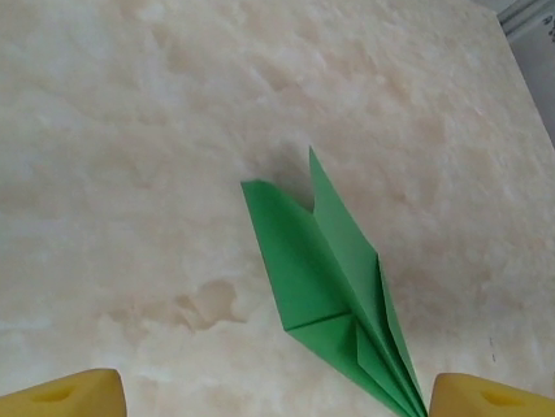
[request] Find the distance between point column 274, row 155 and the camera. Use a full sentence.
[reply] The distance from the camera to point column 274, row 155 is 36.6 cm.
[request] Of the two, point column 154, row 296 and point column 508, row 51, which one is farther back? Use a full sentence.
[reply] Of the two, point column 154, row 296 and point column 508, row 51, the farther is point column 508, row 51.
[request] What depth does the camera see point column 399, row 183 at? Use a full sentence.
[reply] The distance from the camera to point column 399, row 183 is 44.6 cm.
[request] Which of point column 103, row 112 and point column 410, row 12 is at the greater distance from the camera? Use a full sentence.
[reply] Of the pair point column 103, row 112 and point column 410, row 12, the one farther out is point column 410, row 12.
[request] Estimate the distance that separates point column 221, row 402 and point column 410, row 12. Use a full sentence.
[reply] Going straight from point column 221, row 402 to point column 410, row 12 covers 51.0 cm.
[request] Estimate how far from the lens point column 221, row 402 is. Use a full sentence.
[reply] Seen from the camera, point column 221, row 402 lies at a depth of 26.6 cm.
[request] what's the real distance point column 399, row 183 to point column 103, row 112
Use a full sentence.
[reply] The 3D distance between point column 399, row 183 and point column 103, row 112 comes to 25.9 cm.
